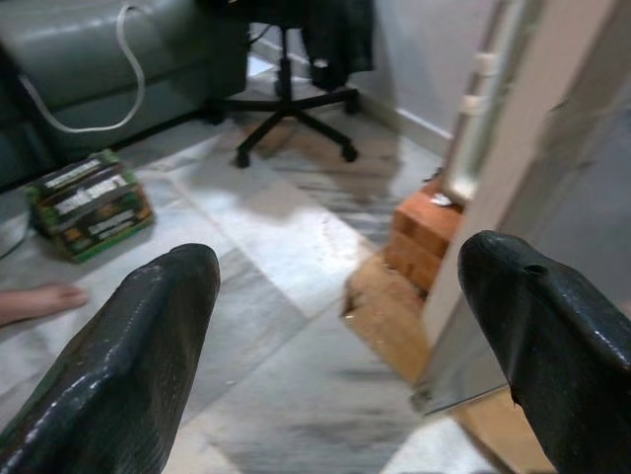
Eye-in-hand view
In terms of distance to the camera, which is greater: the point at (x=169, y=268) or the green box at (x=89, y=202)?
the green box at (x=89, y=202)
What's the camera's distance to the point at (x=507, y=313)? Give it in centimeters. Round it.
approx. 8 centimeters
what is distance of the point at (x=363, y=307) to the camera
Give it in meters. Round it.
approx. 0.94 meters
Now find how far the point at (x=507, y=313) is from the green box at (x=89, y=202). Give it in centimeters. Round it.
approx. 106 centimeters
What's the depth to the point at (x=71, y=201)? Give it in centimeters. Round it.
approx. 95 centimeters
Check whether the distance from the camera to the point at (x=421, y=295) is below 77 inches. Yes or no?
yes
